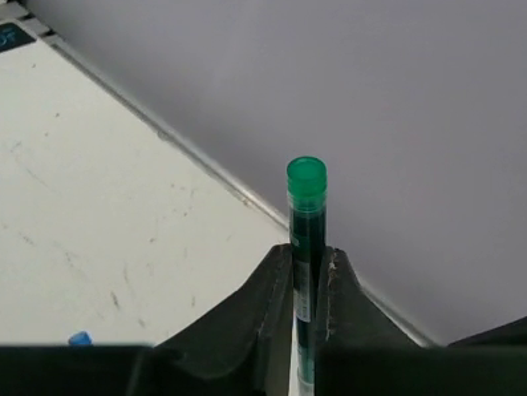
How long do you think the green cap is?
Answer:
1.3 centimeters
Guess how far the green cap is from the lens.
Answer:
12.4 centimeters
